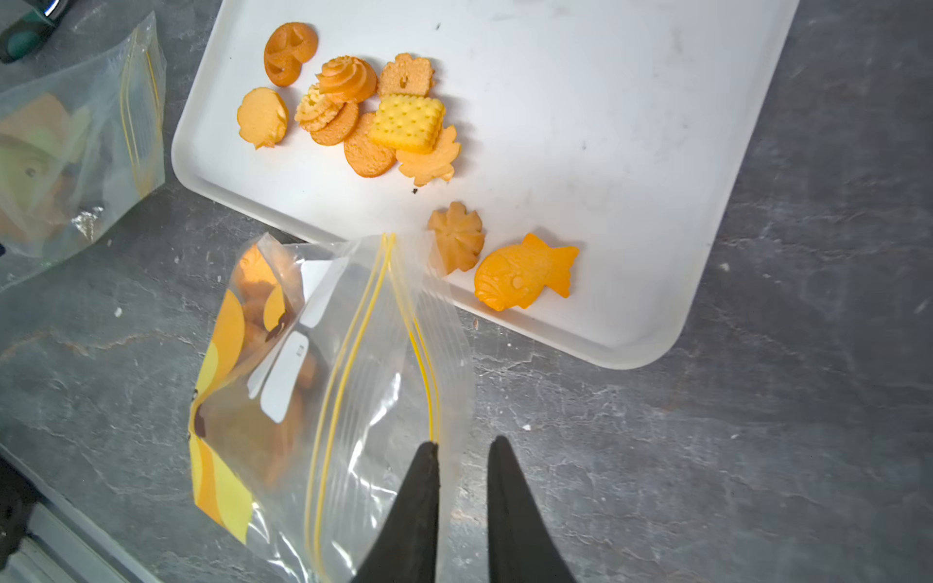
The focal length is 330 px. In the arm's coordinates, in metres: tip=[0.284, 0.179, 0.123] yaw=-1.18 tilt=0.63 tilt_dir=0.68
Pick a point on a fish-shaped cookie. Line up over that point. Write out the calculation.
Fish-shaped cookie: at (529, 265)
Where the gripper would land: (497, 394)
Error right in the picture ≈ 0.022 m
Error up in the picture ≈ 0.072 m
Picture right, in the arm's axes = (cos(yaw), sin(yaw)) = (cos(-1.18), sin(-1.18)) = (0.381, -0.925)
Picture up, in the arm's axes = (-sin(yaw), cos(yaw)) = (0.925, 0.381)
Move = error right × picture right + error up × picture up = 0.022 × (0.381, -0.925) + 0.072 × (0.925, 0.381) = (0.075, 0.007) m
Goal = tip + move = (0.284, 0.179) + (0.075, 0.007) = (0.359, 0.186) m
Length of the move = √(0.075² + 0.007²) = 0.075 m
Lined up before the move (within 0.02 m)? 0.075 ≥ 0.02, so no
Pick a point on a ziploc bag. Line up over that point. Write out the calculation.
Ziploc bag: at (82, 152)
Where the gripper would land: (497, 394)
Error right in the picture ≈ -0.379 m
Error up in the picture ≈ 0.188 m
Picture right, in the arm's axes = (cos(yaw), sin(yaw)) = (cos(-1.18), sin(-1.18)) = (0.381, -0.925)
Picture up, in the arm's axes = (-sin(yaw), cos(yaw)) = (0.925, 0.381)
Move = error right × picture right + error up × picture up = -0.379 × (0.381, -0.925) + 0.188 × (0.925, 0.381) = (0.030, 0.422) m
Goal = tip + move = (0.284, 0.179) + (0.030, 0.422) = (0.314, 0.601) m
Length of the move = √(0.030² + 0.422²) = 0.423 m
Lined up before the move (within 0.02 m)? 0.423 ≥ 0.02, so no
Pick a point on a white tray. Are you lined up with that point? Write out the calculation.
White tray: at (604, 100)
Where the gripper would land: (497, 394)
Error right in the picture ≈ 0.070 m
Error up in the picture ≈ 0.170 m
Picture right, in the arm's axes = (cos(yaw), sin(yaw)) = (cos(-1.18), sin(-1.18)) = (0.381, -0.925)
Picture up, in the arm's axes = (-sin(yaw), cos(yaw)) = (0.925, 0.381)
Move = error right × picture right + error up × picture up = 0.070 × (0.381, -0.925) + 0.170 × (0.925, 0.381) = (0.184, 0.000) m
Goal = tip + move = (0.284, 0.179) + (0.184, 0.000) = (0.468, 0.179) m
Length of the move = √(0.184² + 0.000²) = 0.184 m
Lined up (within 0.02 m)? 0.184 ≥ 0.02, so no
